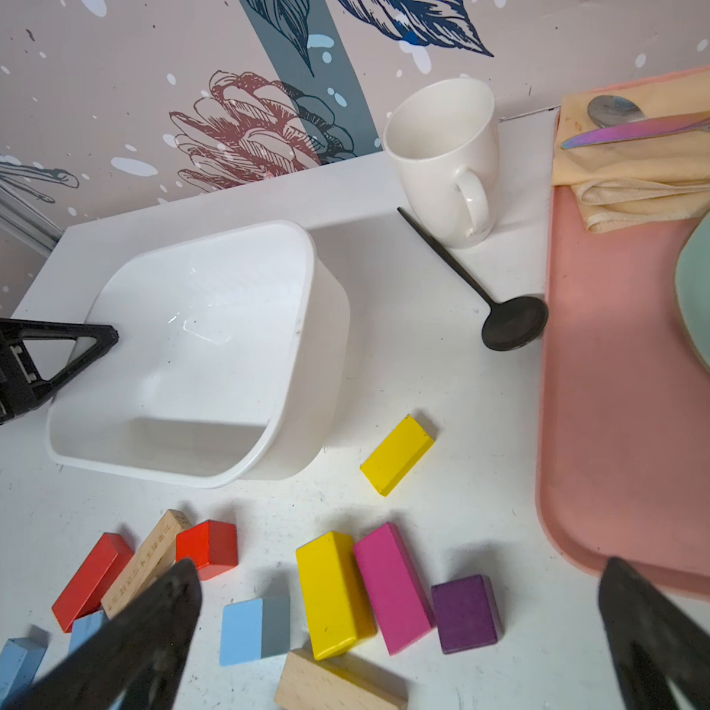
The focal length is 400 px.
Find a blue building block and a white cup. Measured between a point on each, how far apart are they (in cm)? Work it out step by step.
Blue building block: at (255, 622), depth ≈ 24.3 cm
White cup: at (440, 134), depth ≈ 32.4 cm
Difference in the image plane ≈ 34.0 cm
Depth difference = 32.4 − 24.3 = 8.1 cm
Total distance = √(difference in the image plane² + depth difference²) = √(34.0² + 8.1²) = 35.0 cm
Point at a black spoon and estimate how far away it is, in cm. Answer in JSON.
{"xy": [515, 321], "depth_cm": 28.2}
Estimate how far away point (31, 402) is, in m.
0.285
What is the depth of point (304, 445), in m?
0.250
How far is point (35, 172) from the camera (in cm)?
60.2
